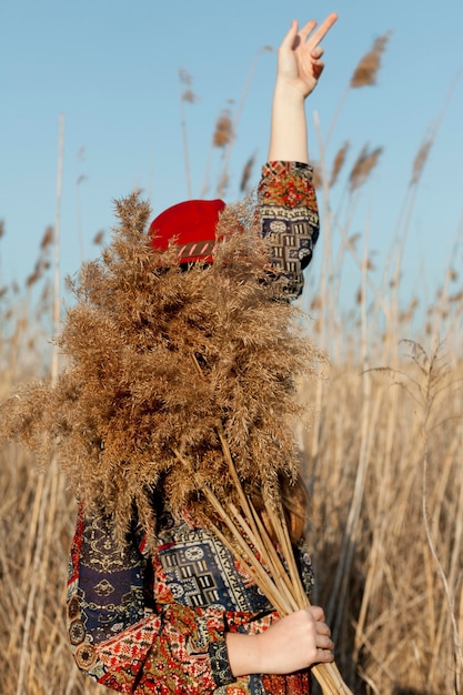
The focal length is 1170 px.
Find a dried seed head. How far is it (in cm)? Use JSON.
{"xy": [370, 63], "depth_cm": 371.2}
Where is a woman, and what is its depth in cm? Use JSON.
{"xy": [184, 564], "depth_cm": 219.1}
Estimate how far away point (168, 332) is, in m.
1.970
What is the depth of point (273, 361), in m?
1.951
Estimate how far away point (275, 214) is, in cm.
235.8
